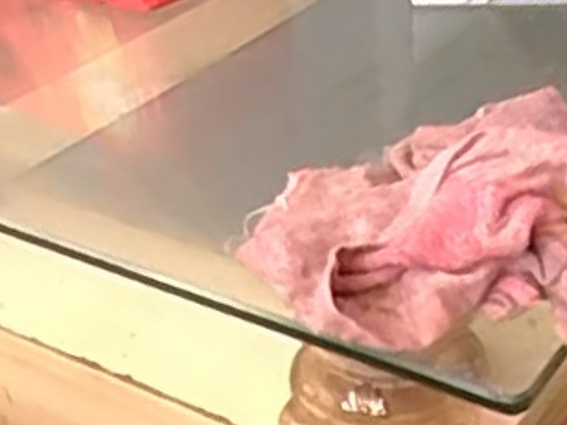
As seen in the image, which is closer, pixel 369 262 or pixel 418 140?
pixel 369 262

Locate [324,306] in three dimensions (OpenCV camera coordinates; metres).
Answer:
(0.019, 0.042, 0.514)

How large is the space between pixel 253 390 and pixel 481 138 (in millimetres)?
348

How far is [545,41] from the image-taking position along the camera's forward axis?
3.735 ft

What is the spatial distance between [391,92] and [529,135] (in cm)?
61.4

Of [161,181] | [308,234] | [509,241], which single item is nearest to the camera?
[509,241]

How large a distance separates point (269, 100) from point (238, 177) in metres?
0.09

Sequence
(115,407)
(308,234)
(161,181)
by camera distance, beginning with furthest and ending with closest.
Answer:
(161,181), (115,407), (308,234)

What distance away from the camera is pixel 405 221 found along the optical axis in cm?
54.1

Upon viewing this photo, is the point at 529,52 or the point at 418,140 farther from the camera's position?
the point at 529,52

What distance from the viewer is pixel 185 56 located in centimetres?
136.2

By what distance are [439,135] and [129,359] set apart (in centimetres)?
33.5

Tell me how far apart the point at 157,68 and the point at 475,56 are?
388 millimetres

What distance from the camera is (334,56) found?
1.22 metres

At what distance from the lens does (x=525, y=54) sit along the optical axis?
1.15 meters

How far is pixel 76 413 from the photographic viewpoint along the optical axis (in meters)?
0.84

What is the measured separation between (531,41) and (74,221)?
0.49 m

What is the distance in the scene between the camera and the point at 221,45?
1.42 m

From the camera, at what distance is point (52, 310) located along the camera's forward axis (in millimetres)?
845

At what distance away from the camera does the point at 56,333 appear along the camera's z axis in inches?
32.57

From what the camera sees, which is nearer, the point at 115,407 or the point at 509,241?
the point at 509,241

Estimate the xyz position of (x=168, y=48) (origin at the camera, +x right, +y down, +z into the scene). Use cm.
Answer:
(-13.0, -18.6, 133.1)

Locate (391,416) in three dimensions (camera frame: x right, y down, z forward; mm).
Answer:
(63, 121, 671)
